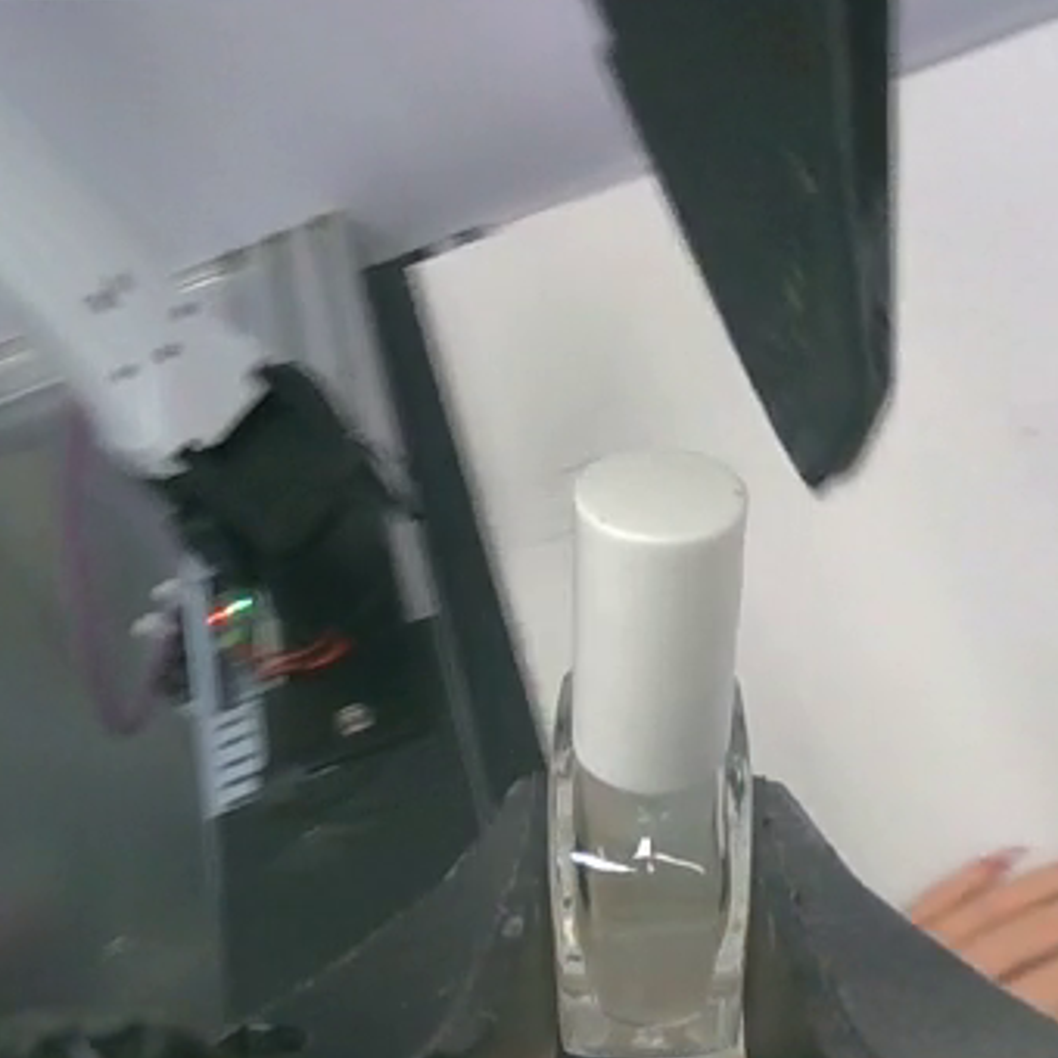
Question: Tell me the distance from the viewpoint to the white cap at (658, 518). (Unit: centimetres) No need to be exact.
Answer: It's 11cm away.

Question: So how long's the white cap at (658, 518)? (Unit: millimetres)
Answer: close to 32mm

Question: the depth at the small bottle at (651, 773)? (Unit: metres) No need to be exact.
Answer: That's 0.12m.

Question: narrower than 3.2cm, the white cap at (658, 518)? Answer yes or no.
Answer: Yes.

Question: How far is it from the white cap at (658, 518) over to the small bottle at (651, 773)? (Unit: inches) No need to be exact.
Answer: Around 1in.

